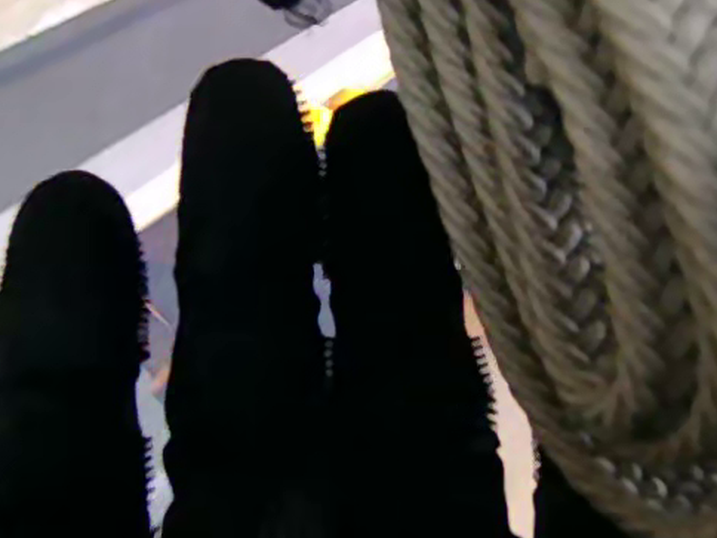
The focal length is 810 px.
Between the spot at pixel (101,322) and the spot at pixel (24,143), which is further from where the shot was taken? spot at pixel (24,143)
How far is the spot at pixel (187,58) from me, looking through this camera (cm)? 53.3
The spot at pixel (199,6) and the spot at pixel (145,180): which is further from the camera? spot at pixel (199,6)
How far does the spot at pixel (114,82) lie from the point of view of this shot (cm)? 50.1
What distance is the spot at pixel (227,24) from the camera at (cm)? 56.3
